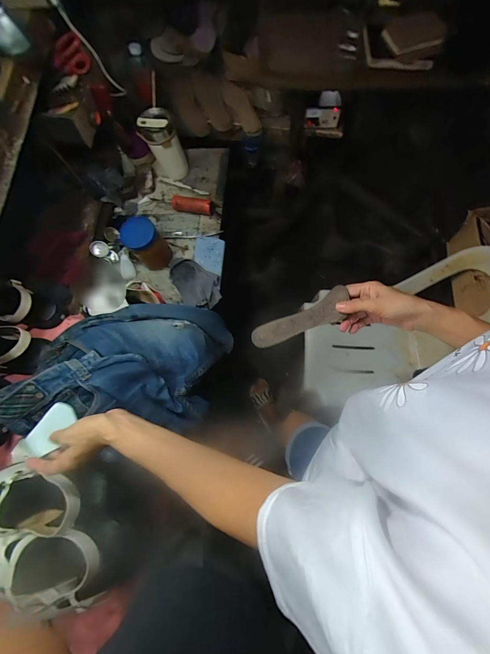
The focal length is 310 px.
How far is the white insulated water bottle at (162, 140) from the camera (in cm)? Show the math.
Edge pixels: (148, 109), (180, 181)
Real size ≈ 21.2 cm
Apparent size = √((180 - 148)² + (181 - 109)²) = 79 px
Distance = focal length · real size / apparent size = 310 · 21.2 / 79 = 83.2 cm
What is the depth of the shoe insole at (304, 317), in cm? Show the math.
Edge pixels: (254, 345), (350, 296)
Real size ≈ 16.4 cm
Apparent size = √((350 - 254)² + (345 - 296)²) = 108 px
Distance = focal length · real size / apparent size = 310 · 16.4 / 108 = 47.1 cm
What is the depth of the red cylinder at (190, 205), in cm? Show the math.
Edge pixels: (170, 202), (215, 208)
Real size ≈ 12.2 cm
Apparent size = √((215 - 170)² + (208 - 202)²) = 45 px
Distance = focal length · real size / apparent size = 310 · 12.2 / 45 = 84.0 cm
